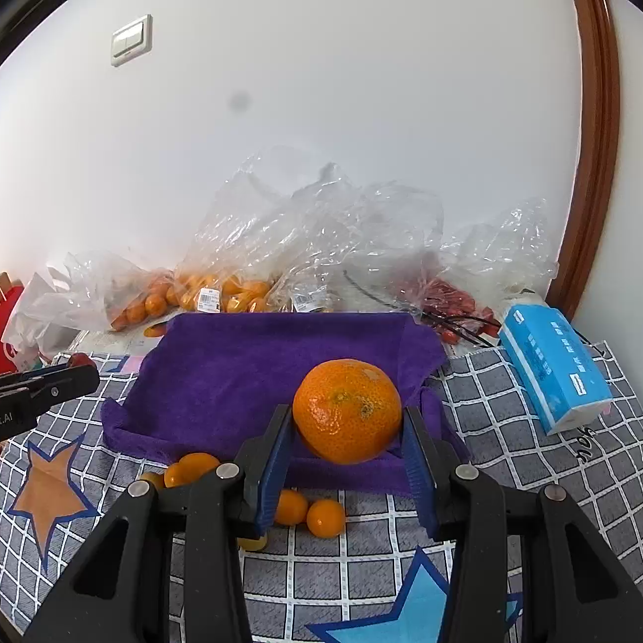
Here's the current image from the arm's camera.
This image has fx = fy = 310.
**Question:** How do the blue tissue pack and the purple towel located at column 207, row 391 compare, which is closer to the camera?
**Answer:** The blue tissue pack

**Question:** Can the hand, opened 2.1cm, get around the orange located at column 347, row 405? (yes/no)
**Answer:** No

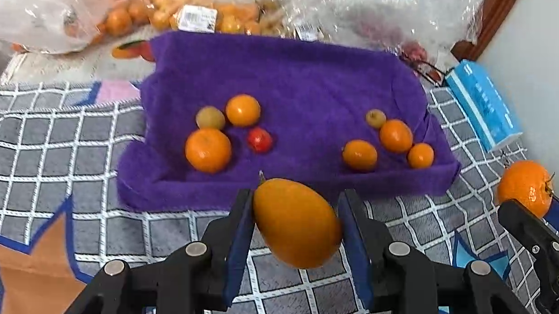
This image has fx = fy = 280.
**Question:** How do the purple fleece cloth and the red cherry tomato located at column 259, row 139 compare, which is closer to the camera?
**Answer:** The red cherry tomato

**Question:** Can the hand, opened 7cm, get around the oval orange fruit located at column 206, row 147? (yes/no)
**Answer:** Yes

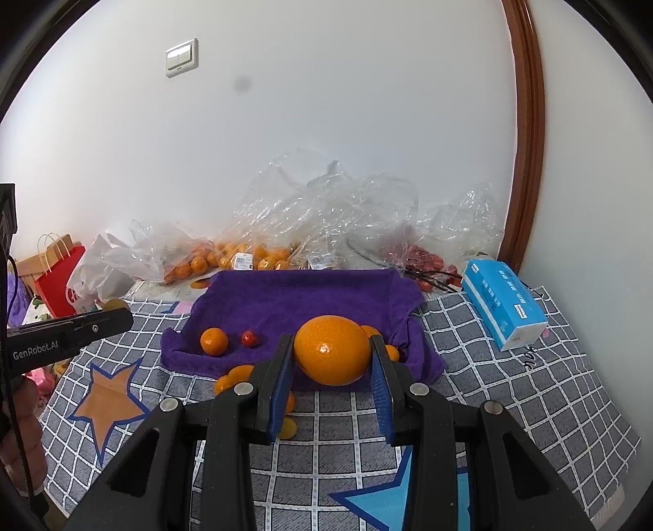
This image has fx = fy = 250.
**Question:** How do the blue tissue pack and the large orange located at column 332, row 347 compare, which is closer to the camera?
**Answer:** The large orange

**Question:** Can the hand, opened 6cm, get around the large orange located at column 332, row 347? (yes/no)
**Answer:** Yes

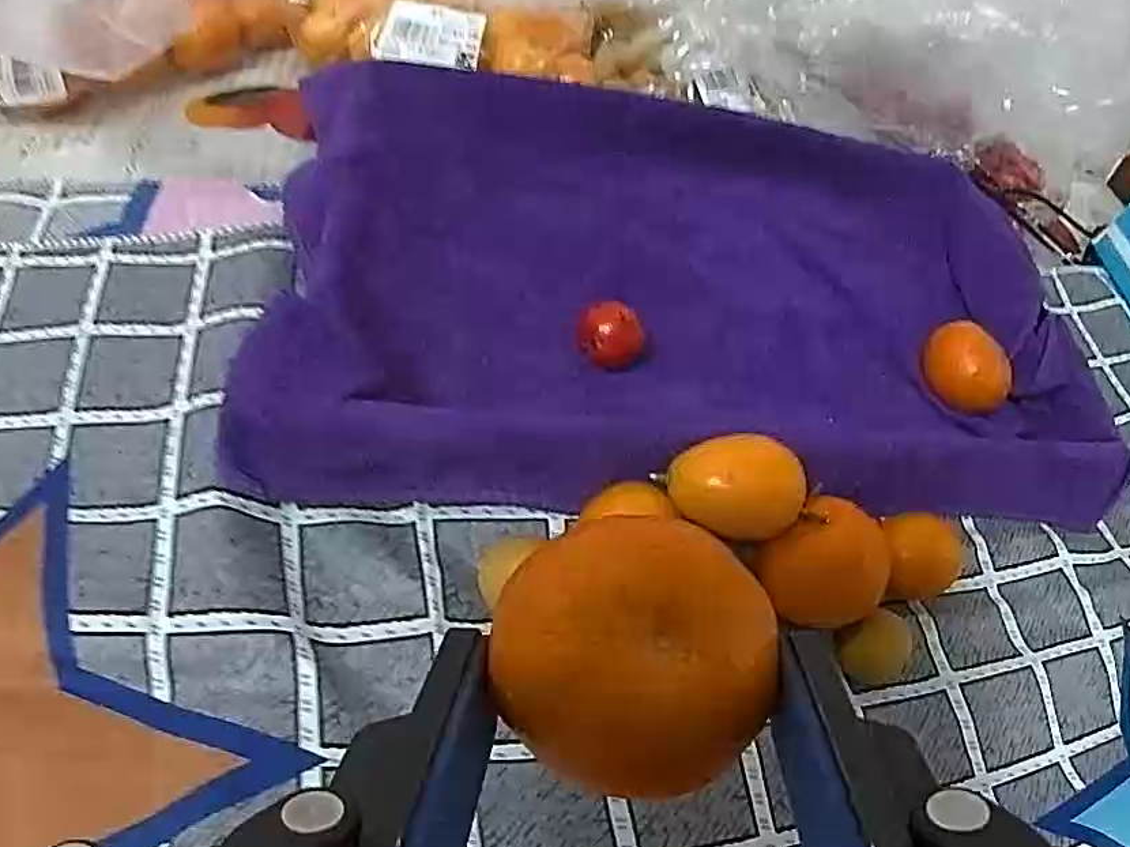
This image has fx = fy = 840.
**Question:** How do the orange located at column 633, row 652 and the purple towel compare, which is closer to the camera?
**Answer:** The orange

